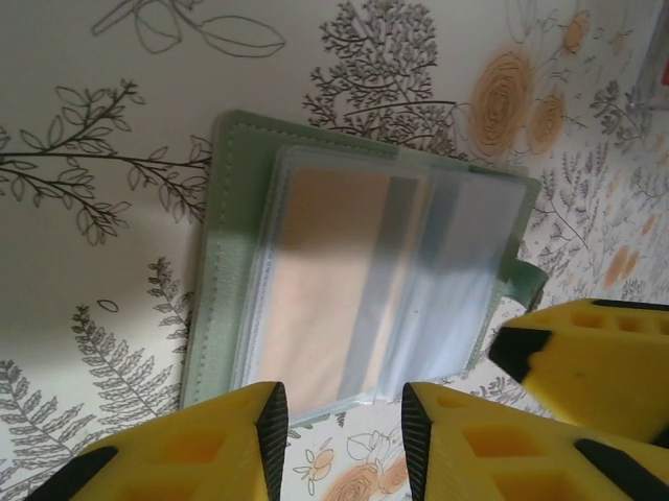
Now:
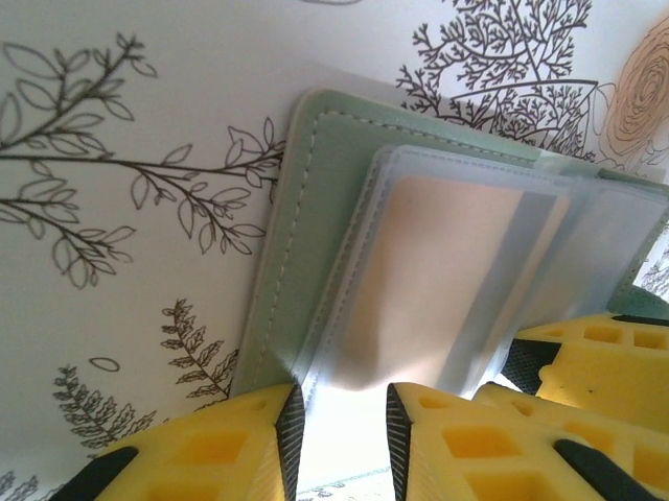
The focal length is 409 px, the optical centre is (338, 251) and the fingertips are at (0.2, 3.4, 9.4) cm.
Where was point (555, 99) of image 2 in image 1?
[425, 115]
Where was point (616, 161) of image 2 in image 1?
[486, 160]
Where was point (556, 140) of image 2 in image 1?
[432, 144]
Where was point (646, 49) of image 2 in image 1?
[488, 79]
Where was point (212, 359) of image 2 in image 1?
[185, 307]
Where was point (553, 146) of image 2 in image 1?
[430, 148]
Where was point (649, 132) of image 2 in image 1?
[508, 138]
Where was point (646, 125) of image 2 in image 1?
[504, 133]
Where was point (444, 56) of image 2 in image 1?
[335, 87]
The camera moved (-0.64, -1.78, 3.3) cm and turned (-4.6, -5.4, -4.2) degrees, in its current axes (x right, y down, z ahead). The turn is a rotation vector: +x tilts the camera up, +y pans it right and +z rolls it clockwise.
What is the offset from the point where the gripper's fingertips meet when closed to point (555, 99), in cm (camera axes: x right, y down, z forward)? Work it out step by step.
Same point in image 1: (425, 115)
Lens distortion: small
Without the rotation = (425, 115) rotated by (4.6, 5.4, 4.2) degrees = (481, 82)
Disparity in x = 481 - 555 = -74 px
Pixels from centre = 481 - 338 = 143 px
Depth = (focal length * move right - pixels from centre * move ahead) / disparity = (409 * (-0.64) - 143 * 3.3) / (-74) = (-261.76 - 471.9) / (-74) = -733.66 / (-74) = 9.9 cm
Right of the camera = (x - centre x) * depth / focal length = (555 - 338) * 9.9 / 409 = 5.3 cm
Down from the camera = (y - centre y) * depth / focal length = (99 - 251) * 9.9 / 409 = -3.7 cm
From the fingertips = (right, down, depth) - fingertips = (5.3, -3.7, 9.9) - (0.2, 3.4, 9.4) = (5.1, -7.1, 0.5) cm
Between the fingers? no
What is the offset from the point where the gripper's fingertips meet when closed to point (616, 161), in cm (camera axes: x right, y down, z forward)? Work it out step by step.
Same point in image 1: (486, 160)
Lens distortion: small
Without the rotation = (486, 160) rotated by (4.6, 5.4, 4.2) degrees = (543, 134)
Disparity in x = 543 - 616 = -73 px
Pixels from centre = 543 - 338 = 205 px
Depth = (focal length * move right - pixels from centre * move ahead) / disparity = (409 * (-0.64) - 205 * 3.3) / (-73) = (-261.76 - 676.5) / (-73) = -938.26 / (-73) = 12.9 cm
Right of the camera = (x - centre x) * depth / focal length = (616 - 338) * 12.9 / 409 = 8.8 cm
Down from the camera = (y - centre y) * depth / focal length = (161 - 251) * 12.9 / 409 = -2.8 cm
From the fingertips = (right, down, depth) - fingertips = (8.8, -2.8, 12.9) - (0.2, 3.4, 9.4) = (8.6, -6.2, 3.5) cm
Between the fingers? no
